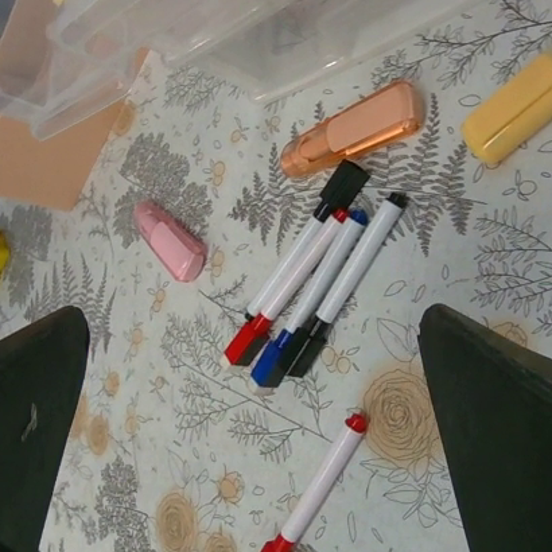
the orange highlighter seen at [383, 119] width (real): 0.024 m.
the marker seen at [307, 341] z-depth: 0.290 m.
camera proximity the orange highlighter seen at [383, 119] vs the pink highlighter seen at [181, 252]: The orange highlighter.
